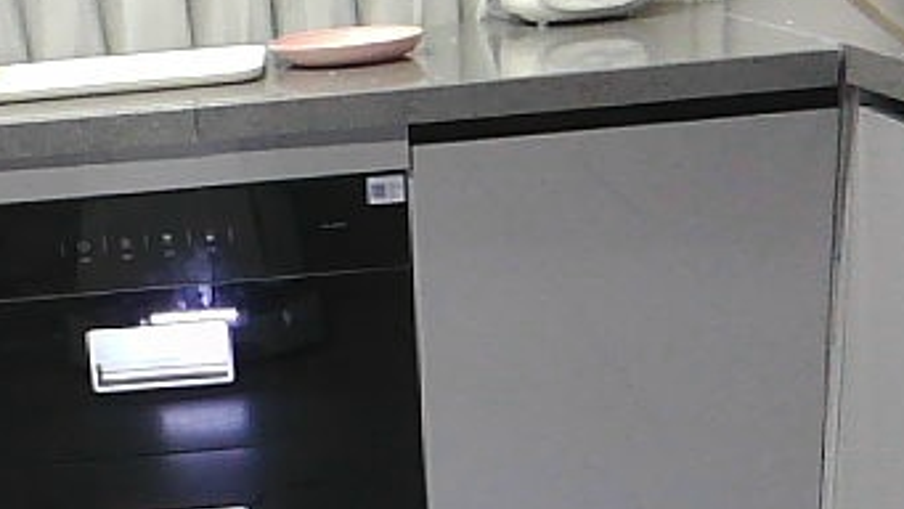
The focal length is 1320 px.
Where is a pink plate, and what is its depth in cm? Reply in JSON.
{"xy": [345, 46], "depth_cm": 157.4}
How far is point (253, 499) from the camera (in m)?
1.579
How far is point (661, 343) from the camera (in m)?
1.505
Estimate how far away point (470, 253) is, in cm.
146.7
